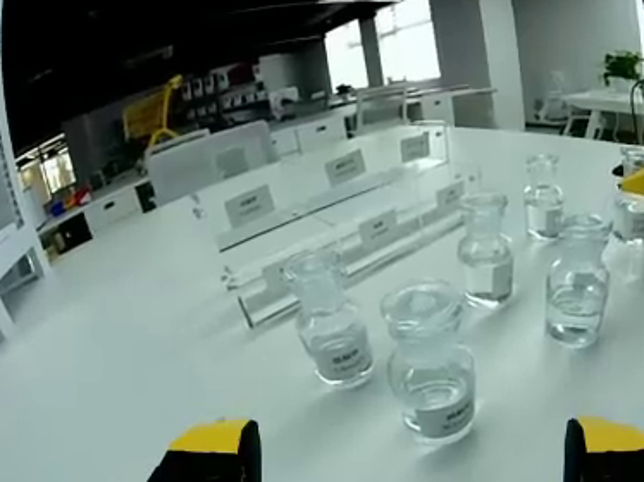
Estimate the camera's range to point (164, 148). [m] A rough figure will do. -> 2.06 m
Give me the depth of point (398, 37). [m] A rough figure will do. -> 4.97 m
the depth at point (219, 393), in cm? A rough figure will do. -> 27 cm
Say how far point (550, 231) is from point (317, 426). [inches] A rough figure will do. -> 12 in
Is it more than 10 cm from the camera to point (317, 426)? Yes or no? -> Yes
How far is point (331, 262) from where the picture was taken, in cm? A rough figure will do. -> 22 cm
